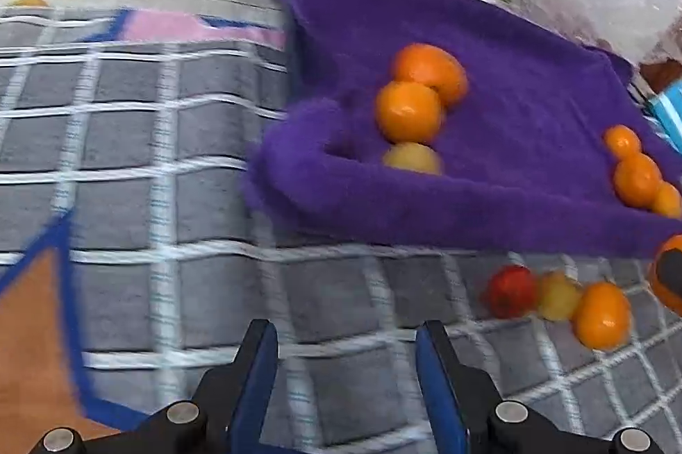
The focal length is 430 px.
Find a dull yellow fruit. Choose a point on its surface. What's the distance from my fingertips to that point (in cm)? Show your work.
Where the fingertips would meet: at (344, 334), depth ≈ 13.1 cm
Dull yellow fruit: at (409, 156), depth ≈ 17.9 cm
Forward = object depth - fingertip depth = 17.9 - 13.1 = 4.8 cm
Right of the fingertips ≈ 2.8 cm
Down from the fingertips ≈ -6.3 cm
Total distance = sqrt(forward^2 + right^2 + down^2) = sqrt(4.8^2 + 2.8^2 + (-6.3)^2) = 8.4 cm
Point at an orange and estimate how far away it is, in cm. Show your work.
Location: (409, 109)
Edge pixels: (376, 111), (442, 114)
Span in the image = sqrt((442 - 376)^2 + (114 - 111)^2) = 66 px
Physical span ≈ 3.3 cm
Depth = focal length * physical span / span in the image = 430 * 3.3 / 66 = 21.5 cm
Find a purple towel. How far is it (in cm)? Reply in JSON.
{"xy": [528, 165], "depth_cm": 25.1}
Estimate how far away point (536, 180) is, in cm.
24.6
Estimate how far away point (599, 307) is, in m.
0.184
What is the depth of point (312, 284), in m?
0.162
